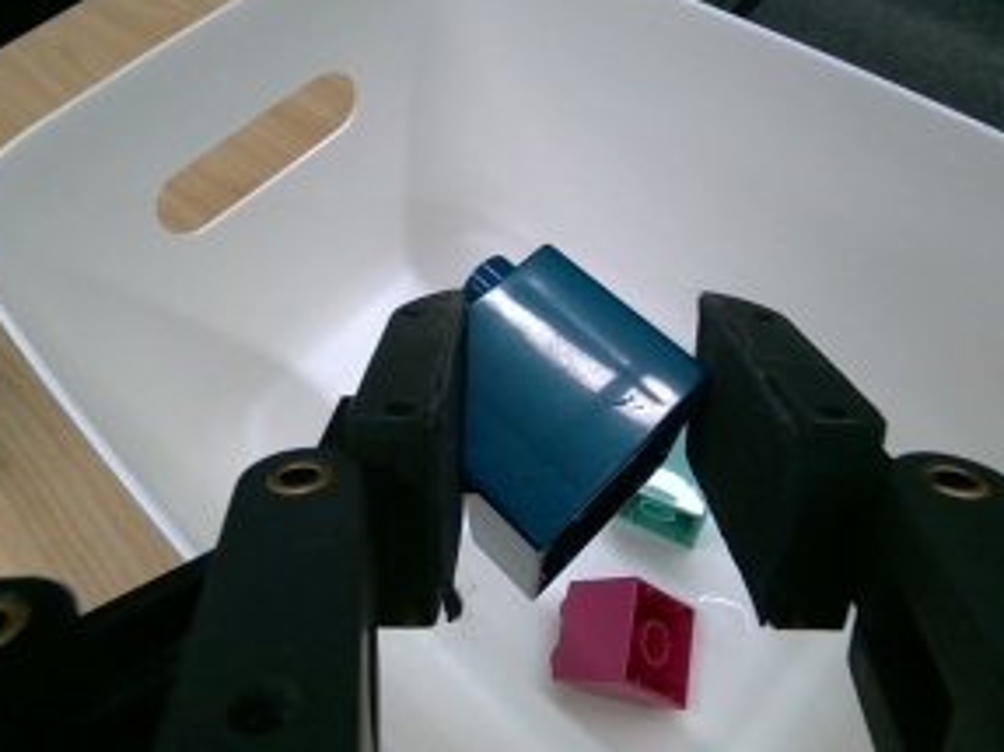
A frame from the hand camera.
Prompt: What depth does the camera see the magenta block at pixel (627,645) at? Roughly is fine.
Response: 22 centimeters

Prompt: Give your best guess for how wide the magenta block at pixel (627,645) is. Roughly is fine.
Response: 4 centimeters

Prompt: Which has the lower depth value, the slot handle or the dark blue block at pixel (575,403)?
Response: The dark blue block

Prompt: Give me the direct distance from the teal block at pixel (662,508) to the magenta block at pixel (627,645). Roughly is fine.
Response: 5 centimeters

